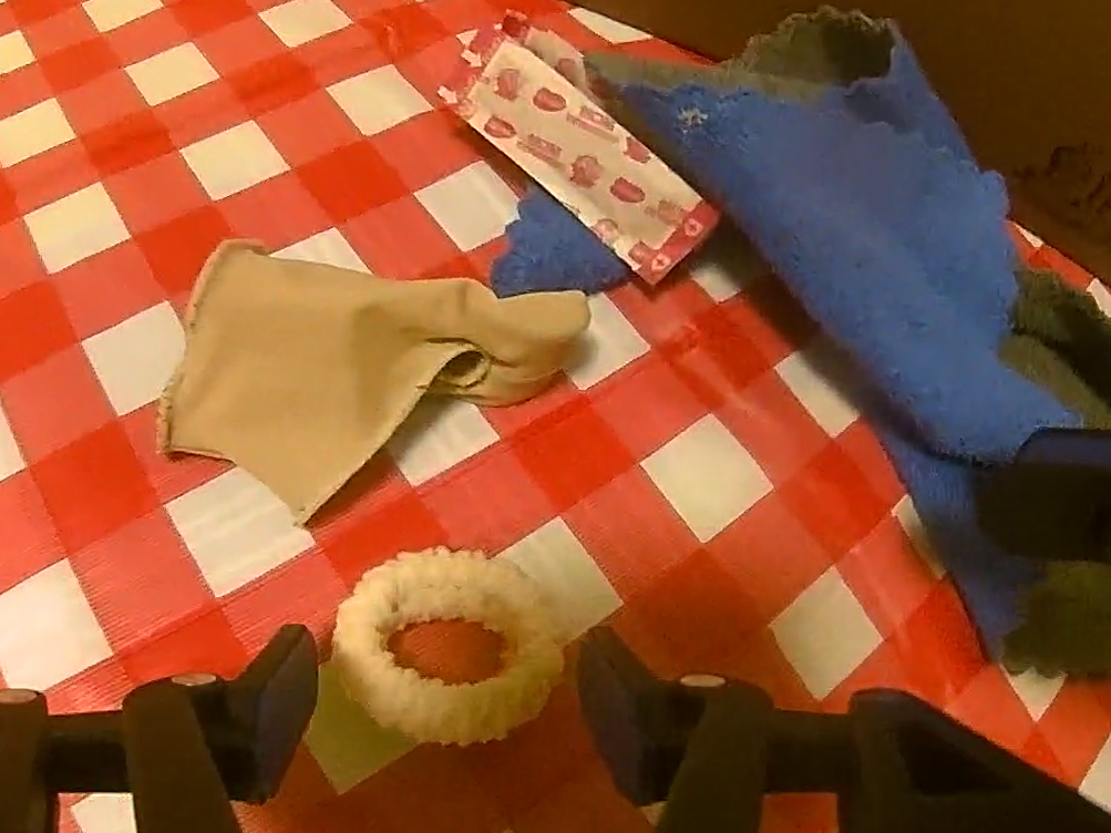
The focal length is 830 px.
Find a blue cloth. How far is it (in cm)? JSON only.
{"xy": [857, 191], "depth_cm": 19.5}
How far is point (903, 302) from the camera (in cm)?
19.6
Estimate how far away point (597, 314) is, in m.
0.23
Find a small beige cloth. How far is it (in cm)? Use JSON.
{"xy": [304, 366], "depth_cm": 18.3}
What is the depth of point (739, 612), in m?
0.20
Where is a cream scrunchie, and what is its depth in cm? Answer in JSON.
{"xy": [427, 586], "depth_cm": 17.1}
